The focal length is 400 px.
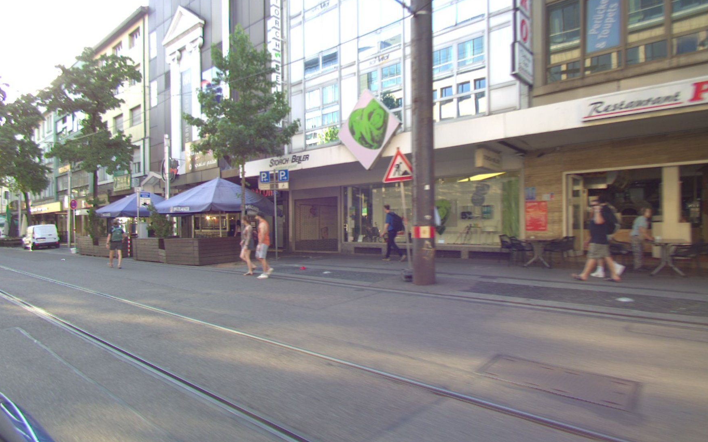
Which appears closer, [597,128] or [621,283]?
[621,283]

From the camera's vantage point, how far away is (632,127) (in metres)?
9.42

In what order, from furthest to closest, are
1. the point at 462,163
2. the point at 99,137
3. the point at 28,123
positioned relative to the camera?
the point at 28,123, the point at 99,137, the point at 462,163

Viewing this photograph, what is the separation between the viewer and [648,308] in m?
6.45

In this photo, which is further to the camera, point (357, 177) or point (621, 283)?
point (357, 177)

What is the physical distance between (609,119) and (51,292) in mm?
13384

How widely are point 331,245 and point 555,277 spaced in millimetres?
9891

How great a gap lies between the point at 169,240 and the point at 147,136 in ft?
55.0

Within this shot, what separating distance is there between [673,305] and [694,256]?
2950mm

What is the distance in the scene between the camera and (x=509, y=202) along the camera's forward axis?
13362 mm

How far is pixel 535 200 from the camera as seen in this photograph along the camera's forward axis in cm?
1192

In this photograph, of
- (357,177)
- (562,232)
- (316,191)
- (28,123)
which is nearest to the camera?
(562,232)

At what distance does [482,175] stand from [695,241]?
219 inches

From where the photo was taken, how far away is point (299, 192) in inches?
737

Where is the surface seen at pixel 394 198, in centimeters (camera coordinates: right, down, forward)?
(163, -87, 1644)

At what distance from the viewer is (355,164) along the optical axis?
14193 mm

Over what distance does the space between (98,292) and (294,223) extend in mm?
10062

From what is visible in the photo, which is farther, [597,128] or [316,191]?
[316,191]

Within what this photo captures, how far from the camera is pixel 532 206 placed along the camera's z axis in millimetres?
11978

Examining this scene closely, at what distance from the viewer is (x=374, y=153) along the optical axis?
12.3 metres

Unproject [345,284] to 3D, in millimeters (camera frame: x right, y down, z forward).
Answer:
(-201, 1488, 9767)

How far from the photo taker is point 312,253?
1832 centimetres

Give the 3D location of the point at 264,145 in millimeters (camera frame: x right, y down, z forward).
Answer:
(-2892, -2379, 13014)
